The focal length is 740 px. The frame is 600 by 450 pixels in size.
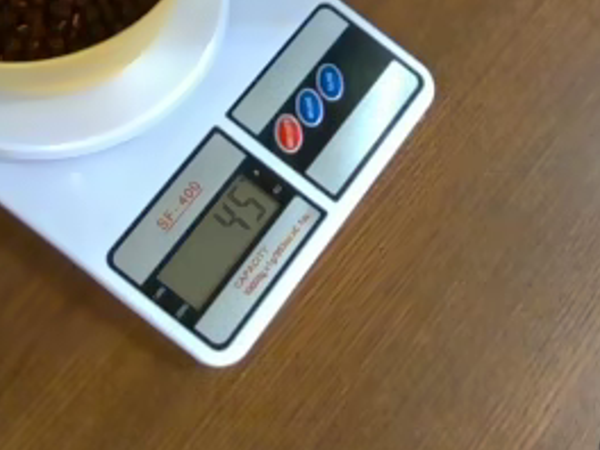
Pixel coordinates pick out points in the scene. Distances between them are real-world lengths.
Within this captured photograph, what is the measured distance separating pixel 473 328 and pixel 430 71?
114 mm

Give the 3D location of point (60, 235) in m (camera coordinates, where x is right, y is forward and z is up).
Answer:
(-0.089, 0.271, -0.004)

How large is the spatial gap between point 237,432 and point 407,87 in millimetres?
155

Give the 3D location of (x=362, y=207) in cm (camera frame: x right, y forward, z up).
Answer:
(2.6, 31.0, 0.7)

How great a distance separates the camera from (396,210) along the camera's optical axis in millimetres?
311

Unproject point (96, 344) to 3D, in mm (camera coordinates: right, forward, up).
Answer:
(-78, 284, -46)

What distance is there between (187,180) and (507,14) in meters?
0.17

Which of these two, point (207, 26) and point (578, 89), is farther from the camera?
point (578, 89)

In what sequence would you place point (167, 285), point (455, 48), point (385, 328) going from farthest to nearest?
point (455, 48), point (385, 328), point (167, 285)

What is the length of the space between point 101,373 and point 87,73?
0.371 feet

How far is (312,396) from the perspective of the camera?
0.29 metres

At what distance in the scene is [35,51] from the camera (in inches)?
10.53

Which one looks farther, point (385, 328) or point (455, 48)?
point (455, 48)

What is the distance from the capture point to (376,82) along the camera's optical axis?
1.006ft

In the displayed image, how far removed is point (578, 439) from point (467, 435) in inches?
1.73

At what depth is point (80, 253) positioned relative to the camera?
0.27m

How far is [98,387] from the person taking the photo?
28.0 centimetres

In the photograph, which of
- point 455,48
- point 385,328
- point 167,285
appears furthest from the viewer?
point 455,48

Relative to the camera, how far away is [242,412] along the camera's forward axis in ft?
0.93

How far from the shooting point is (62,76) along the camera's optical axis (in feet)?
0.79

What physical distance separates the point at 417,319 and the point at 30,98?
17.2cm

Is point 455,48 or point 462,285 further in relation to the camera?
point 455,48

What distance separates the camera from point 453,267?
30.7 cm
